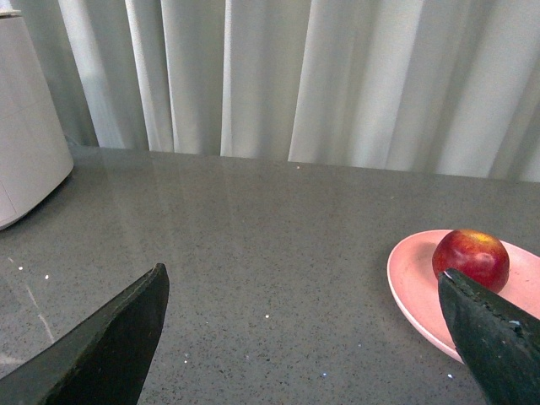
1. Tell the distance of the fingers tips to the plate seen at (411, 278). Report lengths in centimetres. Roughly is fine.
38
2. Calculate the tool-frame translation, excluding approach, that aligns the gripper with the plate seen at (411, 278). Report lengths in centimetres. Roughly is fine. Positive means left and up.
[-17, -23]
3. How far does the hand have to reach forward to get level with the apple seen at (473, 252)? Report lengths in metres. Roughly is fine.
0.23
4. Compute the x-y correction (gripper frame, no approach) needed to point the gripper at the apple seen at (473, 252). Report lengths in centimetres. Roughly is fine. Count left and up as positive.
[-22, -17]
